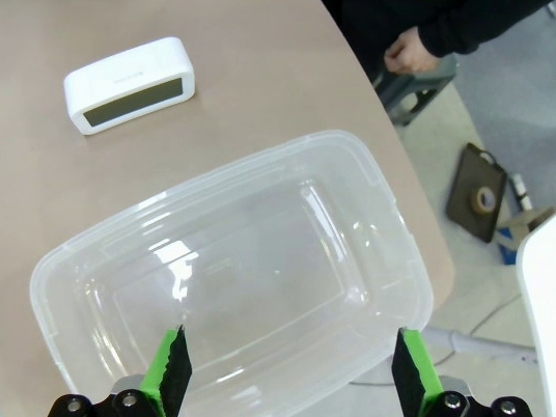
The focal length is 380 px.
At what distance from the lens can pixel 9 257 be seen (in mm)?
343

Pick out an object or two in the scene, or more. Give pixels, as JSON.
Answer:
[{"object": "clear bin", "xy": [219, 179]}]

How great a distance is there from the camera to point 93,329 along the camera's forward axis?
35.1cm

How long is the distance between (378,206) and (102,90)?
0.289 m

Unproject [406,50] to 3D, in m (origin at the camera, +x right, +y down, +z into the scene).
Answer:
(0.226, -0.281, 0.598)

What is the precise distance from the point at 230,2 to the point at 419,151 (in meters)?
1.236

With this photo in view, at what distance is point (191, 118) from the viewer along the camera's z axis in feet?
1.358

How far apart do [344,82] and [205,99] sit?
0.178 metres

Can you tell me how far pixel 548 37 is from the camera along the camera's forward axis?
1.998 metres

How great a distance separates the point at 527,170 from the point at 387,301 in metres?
1.796

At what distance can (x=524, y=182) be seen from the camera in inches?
65.46

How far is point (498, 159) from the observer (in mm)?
1638

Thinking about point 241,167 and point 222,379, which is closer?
point 241,167

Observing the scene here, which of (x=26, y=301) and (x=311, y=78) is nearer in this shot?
(x=26, y=301)

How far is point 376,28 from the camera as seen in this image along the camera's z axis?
632 millimetres

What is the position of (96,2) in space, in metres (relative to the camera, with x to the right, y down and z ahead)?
(-0.242, -0.283, 0.416)

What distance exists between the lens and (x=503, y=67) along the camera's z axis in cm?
178.3

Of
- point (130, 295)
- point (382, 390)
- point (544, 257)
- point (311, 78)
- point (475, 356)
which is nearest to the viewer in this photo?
point (130, 295)
